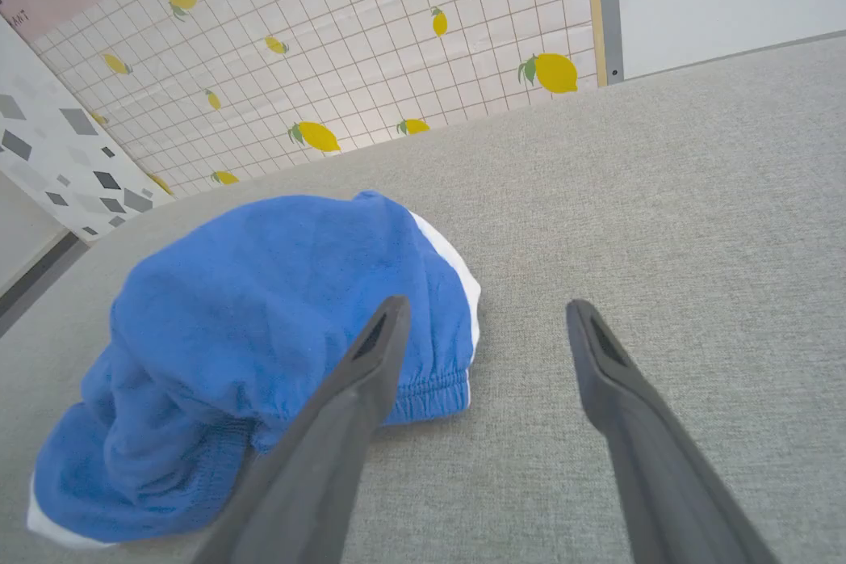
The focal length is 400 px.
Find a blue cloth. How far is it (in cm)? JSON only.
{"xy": [241, 310], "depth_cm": 15.6}
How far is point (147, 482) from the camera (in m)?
0.160
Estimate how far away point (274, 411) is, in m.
0.159
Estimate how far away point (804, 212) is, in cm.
19.7
